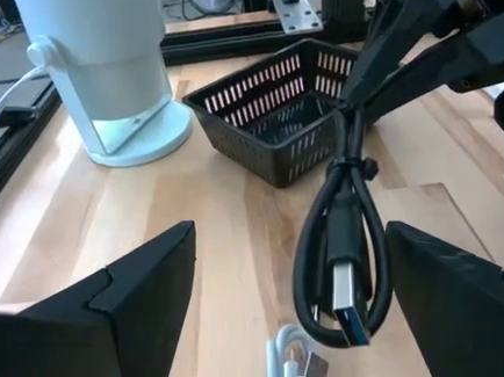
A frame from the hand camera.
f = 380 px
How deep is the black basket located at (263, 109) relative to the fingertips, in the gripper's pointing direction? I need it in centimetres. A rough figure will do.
Approximately 26 cm.

